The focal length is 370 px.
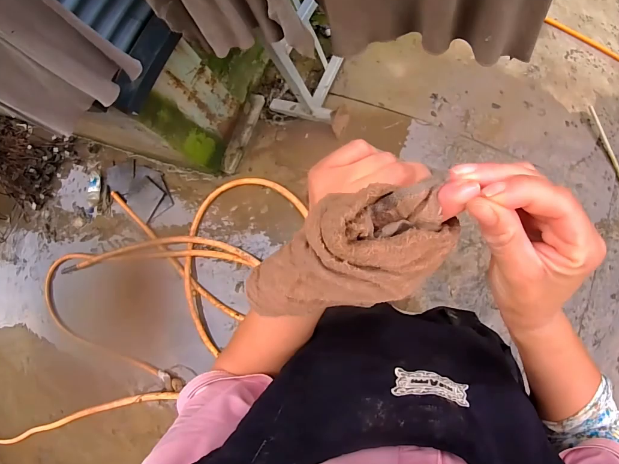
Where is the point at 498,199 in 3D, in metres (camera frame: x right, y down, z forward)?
(0.089, -0.017, 0.159)

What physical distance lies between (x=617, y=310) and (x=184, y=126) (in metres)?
1.87

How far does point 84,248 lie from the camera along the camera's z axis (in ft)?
5.44

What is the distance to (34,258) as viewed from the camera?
66.19 inches

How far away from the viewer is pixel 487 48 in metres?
0.51

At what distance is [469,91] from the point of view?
1.39 m

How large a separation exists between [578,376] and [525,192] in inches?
7.72

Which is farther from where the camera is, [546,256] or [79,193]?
[79,193]

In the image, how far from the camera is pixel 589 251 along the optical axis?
15.5 centimetres

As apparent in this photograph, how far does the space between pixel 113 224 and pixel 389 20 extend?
156.0 centimetres

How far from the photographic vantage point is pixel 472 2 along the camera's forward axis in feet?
1.48

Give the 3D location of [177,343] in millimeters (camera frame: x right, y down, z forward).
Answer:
(-578, 460, 1468)

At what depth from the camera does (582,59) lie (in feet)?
4.16

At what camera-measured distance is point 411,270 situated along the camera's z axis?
0.18m

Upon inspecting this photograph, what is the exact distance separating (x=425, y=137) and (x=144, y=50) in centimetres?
109.5

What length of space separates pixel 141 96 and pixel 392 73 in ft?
3.46

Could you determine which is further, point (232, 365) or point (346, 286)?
point (232, 365)

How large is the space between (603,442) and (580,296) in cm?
129.1

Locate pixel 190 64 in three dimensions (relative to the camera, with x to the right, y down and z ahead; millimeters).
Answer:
(-408, -561, 1096)

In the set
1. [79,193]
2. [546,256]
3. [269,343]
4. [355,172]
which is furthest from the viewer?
[79,193]

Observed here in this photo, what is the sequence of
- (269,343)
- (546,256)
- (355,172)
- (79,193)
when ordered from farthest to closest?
(79,193)
(269,343)
(355,172)
(546,256)

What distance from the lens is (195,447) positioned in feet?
0.72

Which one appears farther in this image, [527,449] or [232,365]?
[232,365]
